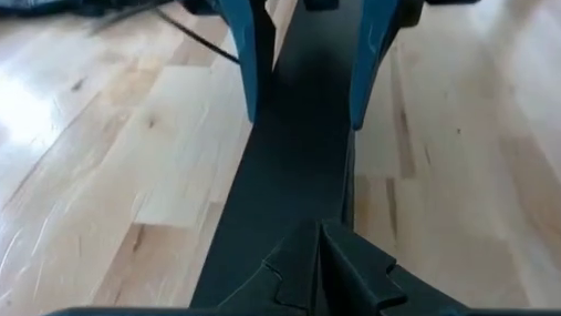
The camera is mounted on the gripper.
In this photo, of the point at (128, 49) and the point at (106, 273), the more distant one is the point at (128, 49).
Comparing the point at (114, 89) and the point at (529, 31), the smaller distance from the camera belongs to the point at (114, 89).
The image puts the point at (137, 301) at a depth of 18.1 centimeters.
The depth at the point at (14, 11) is 45.1 centimeters.
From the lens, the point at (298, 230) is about 9.3 centimeters away.
